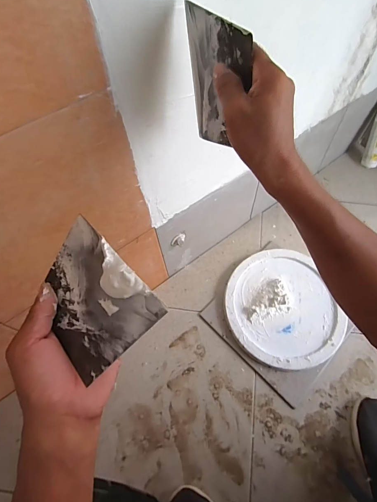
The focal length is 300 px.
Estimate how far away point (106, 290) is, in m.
0.264
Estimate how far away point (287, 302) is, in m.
0.725
